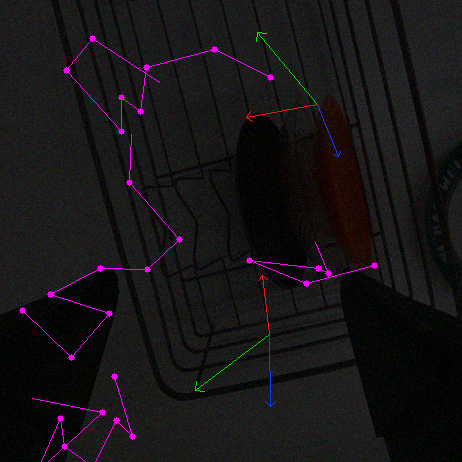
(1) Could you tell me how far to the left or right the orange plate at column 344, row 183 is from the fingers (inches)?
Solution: Right by 3.1 inches.
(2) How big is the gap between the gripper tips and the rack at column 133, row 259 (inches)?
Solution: 11.1 inches.
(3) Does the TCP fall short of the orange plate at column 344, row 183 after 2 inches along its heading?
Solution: Yep.
